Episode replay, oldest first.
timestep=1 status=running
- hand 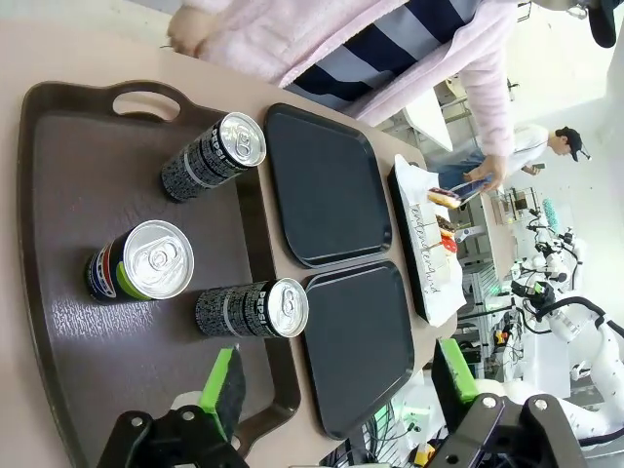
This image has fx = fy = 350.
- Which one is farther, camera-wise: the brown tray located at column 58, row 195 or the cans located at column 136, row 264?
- The brown tray.
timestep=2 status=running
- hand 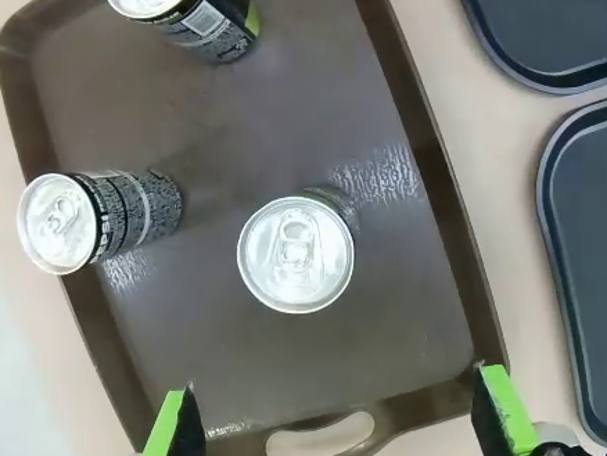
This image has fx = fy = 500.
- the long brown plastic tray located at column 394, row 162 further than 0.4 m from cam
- Nope.
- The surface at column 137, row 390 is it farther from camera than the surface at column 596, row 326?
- Yep.
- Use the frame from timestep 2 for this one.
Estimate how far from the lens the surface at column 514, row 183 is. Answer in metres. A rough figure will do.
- 0.31 m.
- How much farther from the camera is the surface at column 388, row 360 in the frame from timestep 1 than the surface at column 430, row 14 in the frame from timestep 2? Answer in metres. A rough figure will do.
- 0.34 m.
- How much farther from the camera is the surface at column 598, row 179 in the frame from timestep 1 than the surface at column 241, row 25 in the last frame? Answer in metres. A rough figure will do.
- 2.37 m.
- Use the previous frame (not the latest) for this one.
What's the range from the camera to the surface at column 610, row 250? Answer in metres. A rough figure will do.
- 2.61 m.
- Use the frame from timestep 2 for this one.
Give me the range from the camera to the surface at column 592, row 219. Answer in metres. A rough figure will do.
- 0.31 m.
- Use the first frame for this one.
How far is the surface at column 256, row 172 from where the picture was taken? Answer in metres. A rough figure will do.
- 0.45 m.
